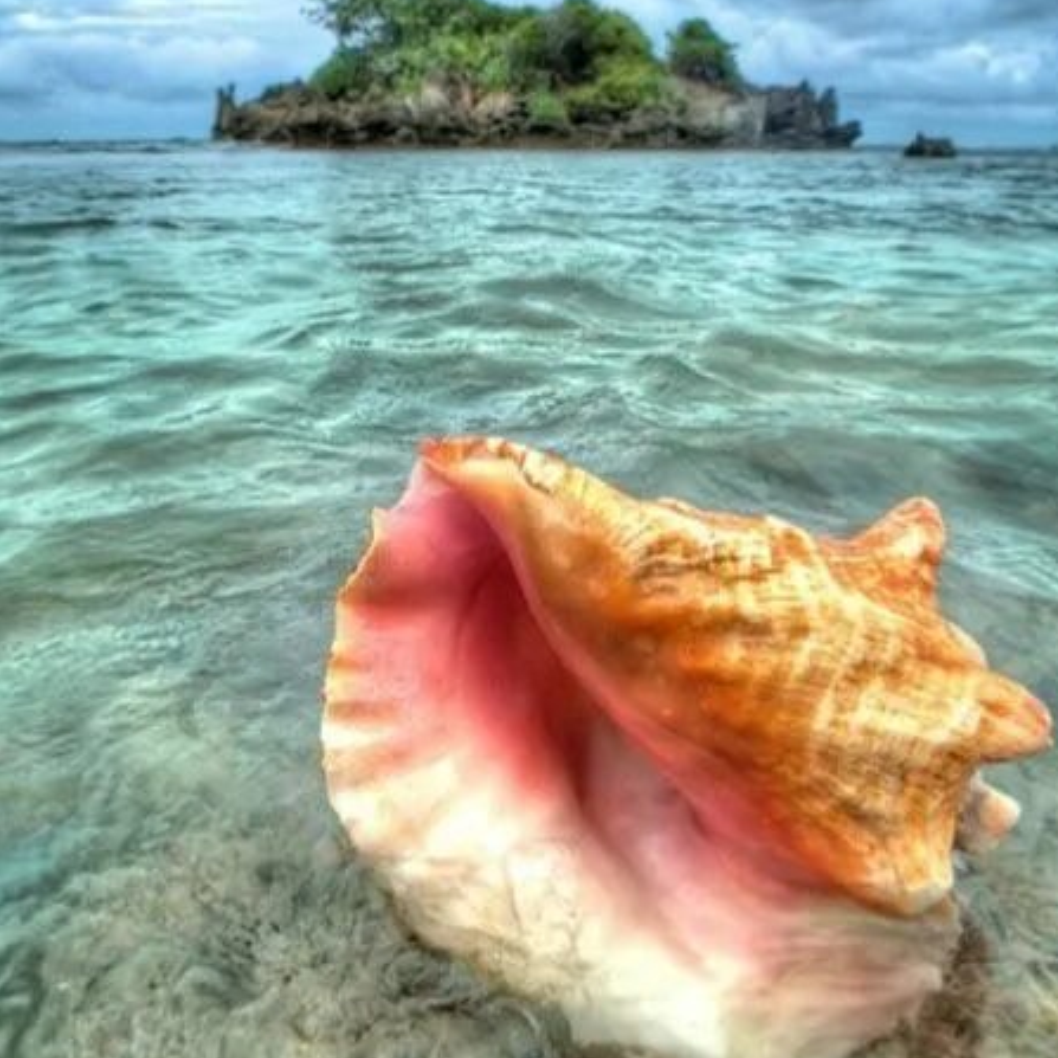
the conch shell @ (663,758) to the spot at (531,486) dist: 84 mm
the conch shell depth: 426 mm
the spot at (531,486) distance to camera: 422 mm
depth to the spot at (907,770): 420 mm
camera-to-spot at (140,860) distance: 444 mm
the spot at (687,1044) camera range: 423 mm
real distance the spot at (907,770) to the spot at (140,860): 217 mm
